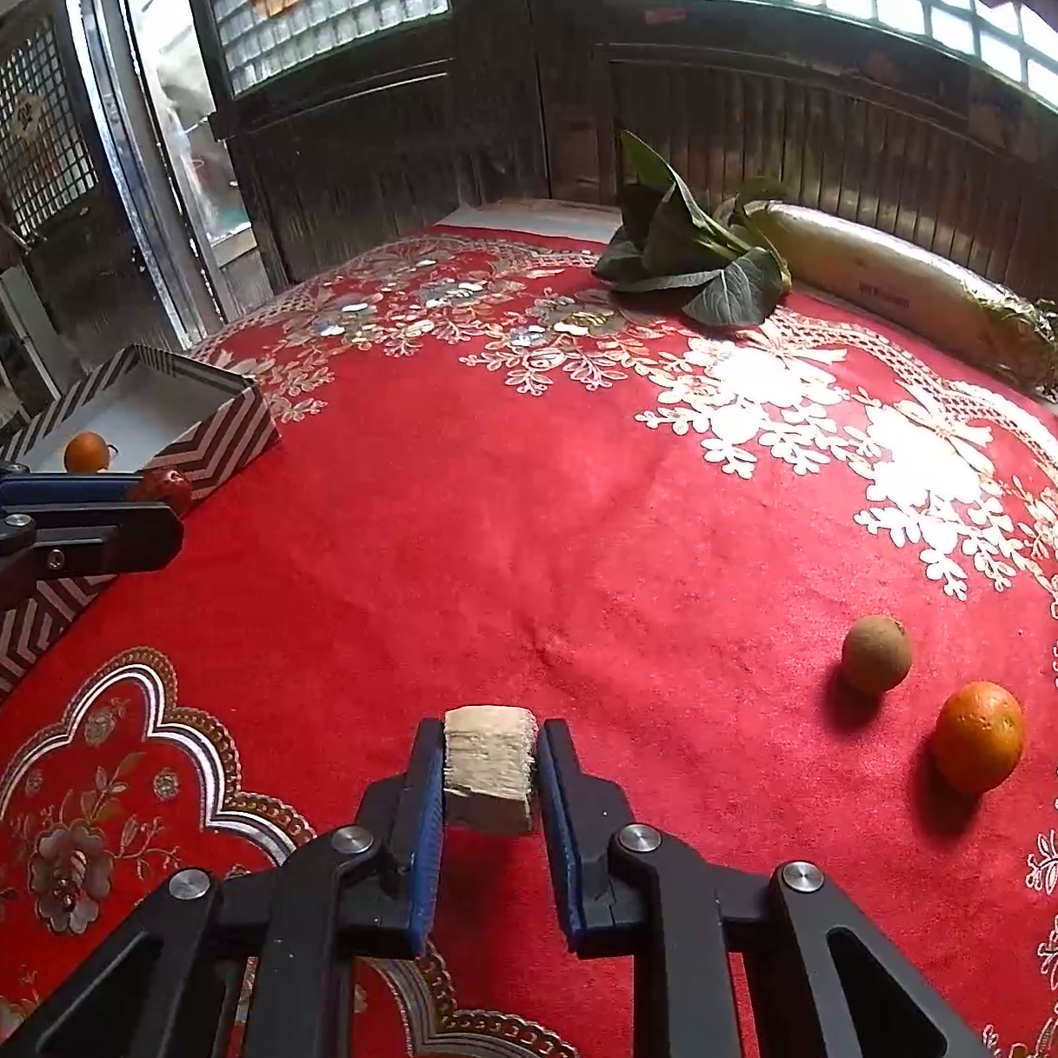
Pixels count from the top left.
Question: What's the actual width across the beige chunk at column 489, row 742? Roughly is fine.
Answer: 2 cm

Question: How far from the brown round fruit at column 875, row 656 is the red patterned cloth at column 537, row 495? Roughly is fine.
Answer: 14 cm

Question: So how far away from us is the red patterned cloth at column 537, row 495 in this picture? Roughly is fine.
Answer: 21 cm

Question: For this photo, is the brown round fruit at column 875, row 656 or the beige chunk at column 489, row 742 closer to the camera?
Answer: the beige chunk

